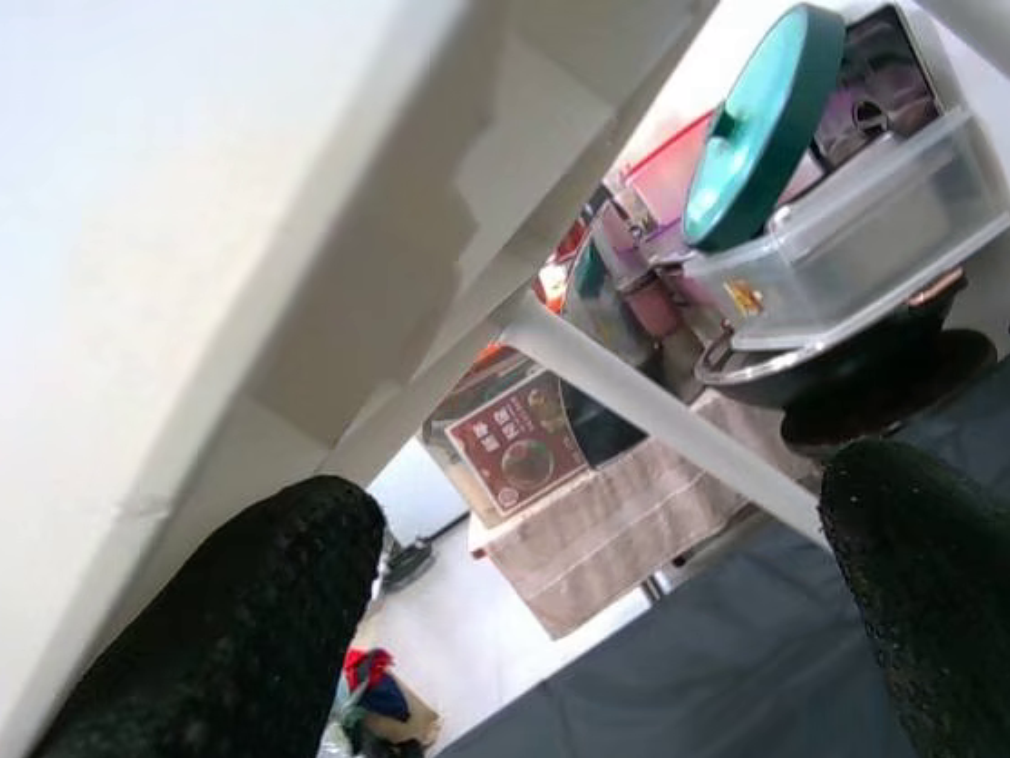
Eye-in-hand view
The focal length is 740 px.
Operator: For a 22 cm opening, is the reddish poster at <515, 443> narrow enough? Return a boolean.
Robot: True
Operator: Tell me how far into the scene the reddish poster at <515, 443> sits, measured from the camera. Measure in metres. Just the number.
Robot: 1.244
